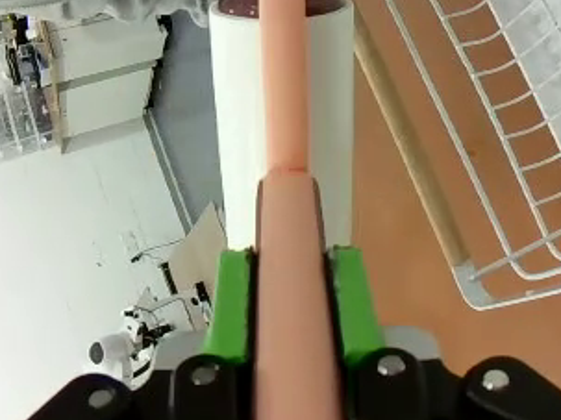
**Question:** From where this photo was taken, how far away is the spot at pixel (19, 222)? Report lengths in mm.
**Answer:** 5122 millimetres

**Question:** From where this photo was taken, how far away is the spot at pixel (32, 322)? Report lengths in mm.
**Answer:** 5022 millimetres

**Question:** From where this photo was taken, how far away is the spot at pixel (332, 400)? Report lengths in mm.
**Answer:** 109 millimetres

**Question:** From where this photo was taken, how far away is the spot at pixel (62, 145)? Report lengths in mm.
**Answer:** 5326 millimetres

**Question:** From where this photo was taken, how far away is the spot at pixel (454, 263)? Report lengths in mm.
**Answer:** 404 millimetres

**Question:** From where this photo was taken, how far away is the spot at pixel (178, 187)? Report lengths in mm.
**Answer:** 5571 millimetres

